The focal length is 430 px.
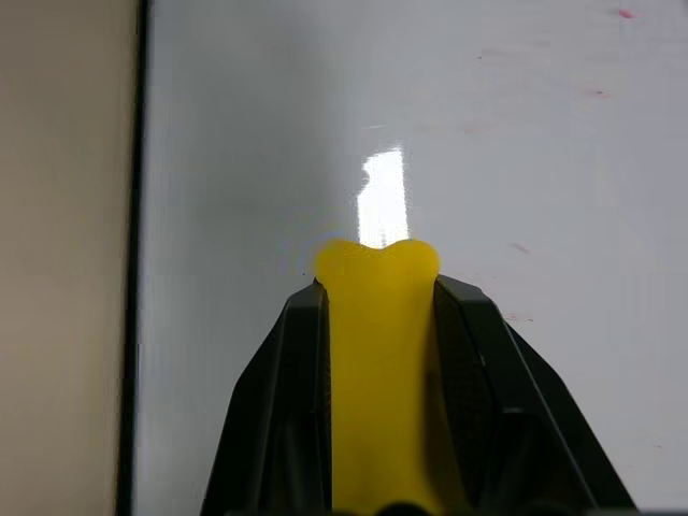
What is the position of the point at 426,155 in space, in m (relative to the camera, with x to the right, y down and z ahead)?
(0.026, -0.031, 0.128)

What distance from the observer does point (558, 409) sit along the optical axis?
0.204ft

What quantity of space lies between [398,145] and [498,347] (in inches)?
3.04

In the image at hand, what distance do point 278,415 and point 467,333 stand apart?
3.4 centimetres

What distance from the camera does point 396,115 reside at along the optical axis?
131mm

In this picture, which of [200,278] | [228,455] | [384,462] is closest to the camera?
[228,455]

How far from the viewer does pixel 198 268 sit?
11.5cm

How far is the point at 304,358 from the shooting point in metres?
0.07

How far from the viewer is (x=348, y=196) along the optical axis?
125mm

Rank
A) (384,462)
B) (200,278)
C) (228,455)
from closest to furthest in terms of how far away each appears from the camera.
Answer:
(228,455) → (384,462) → (200,278)

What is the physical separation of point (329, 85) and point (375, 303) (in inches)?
2.93

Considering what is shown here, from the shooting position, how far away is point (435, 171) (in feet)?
0.42

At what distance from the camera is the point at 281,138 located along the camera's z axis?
0.416ft

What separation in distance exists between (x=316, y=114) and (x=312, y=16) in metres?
0.03

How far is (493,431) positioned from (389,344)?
3.1 cm

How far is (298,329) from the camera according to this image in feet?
0.25

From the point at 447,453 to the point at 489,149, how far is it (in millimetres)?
89

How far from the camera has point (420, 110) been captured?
13.1cm

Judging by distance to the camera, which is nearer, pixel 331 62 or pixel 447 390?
pixel 447 390

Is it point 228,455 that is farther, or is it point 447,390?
point 447,390

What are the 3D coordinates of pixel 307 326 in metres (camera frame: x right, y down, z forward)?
(-0.006, 0.012, 0.077)

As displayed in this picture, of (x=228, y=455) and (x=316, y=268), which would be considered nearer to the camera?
(x=228, y=455)

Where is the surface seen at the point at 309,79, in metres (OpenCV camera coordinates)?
(-0.009, -0.055, 0.131)
